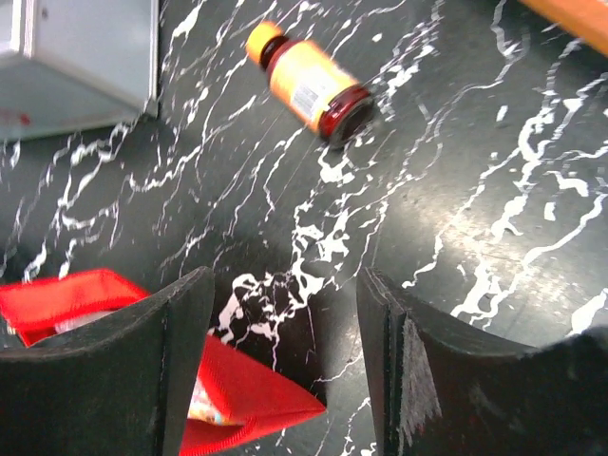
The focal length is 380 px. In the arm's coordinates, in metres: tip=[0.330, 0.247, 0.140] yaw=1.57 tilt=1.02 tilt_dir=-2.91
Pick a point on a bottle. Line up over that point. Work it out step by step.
Bottle: pixel (326, 97)
Going straight down, the gripper lands at: (351, 270)
Gap right in the image ≈ -0.003 m
Gap up in the image ≈ 0.107 m
Image right, in the arm's axes = (cos(yaw), sin(yaw)) = (cos(1.57), sin(1.57)) = (0.001, 1.000)
Image up, in the arm's axes = (-sin(yaw), cos(yaw)) = (-1.000, 0.001)
Move = gap right × image right + gap up × image up = -0.003 × (0.001, 1.000) + 0.107 × (-1.000, 0.001) = (-0.107, -0.003) m
Target = tip + move = (0.330, 0.247) + (-0.107, -0.003) = (0.223, 0.244) m
Length of the move = √((-0.107)² + (-0.003)²) = 0.107 m
Lined up to begin with (within 0.02 m)? 0.107 ≥ 0.02, so no
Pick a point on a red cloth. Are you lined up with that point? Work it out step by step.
Red cloth: pixel (32, 304)
Going straight down, the gripper lands at: (351, 270)
Gap right in the image ≈ -0.155 m
Gap up in the image ≈ -0.018 m
Image right, in the arm's axes = (cos(yaw), sin(yaw)) = (cos(1.57), sin(1.57)) = (0.001, 1.000)
Image up, in the arm's axes = (-sin(yaw), cos(yaw)) = (-1.000, 0.001)
Move = gap right × image right + gap up × image up = -0.155 × (0.001, 1.000) + (-0.018) × (-1.000, 0.001) = (0.018, -0.155) m
Target = tip + move = (0.330, 0.247) + (0.018, -0.155) = (0.348, 0.092) m
Length of the move = √(0.018² + (-0.155)²) = 0.156 m
Lined up (within 0.02 m)? 0.156 ≥ 0.02, so no
